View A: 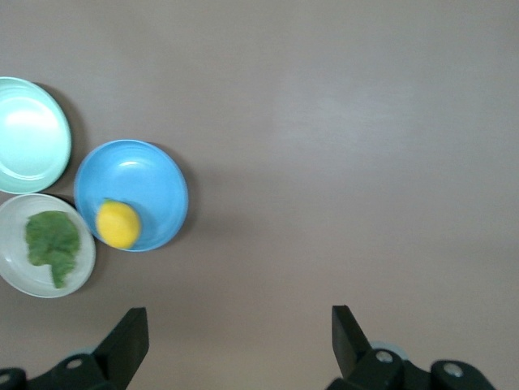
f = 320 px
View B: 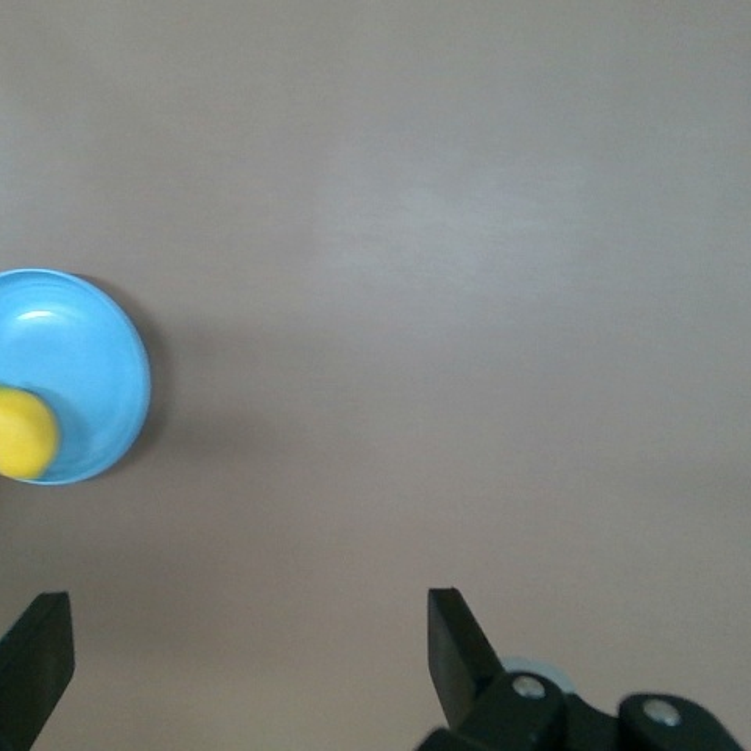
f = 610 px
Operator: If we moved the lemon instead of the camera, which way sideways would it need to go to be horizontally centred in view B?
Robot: right
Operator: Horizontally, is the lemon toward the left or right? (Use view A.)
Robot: left
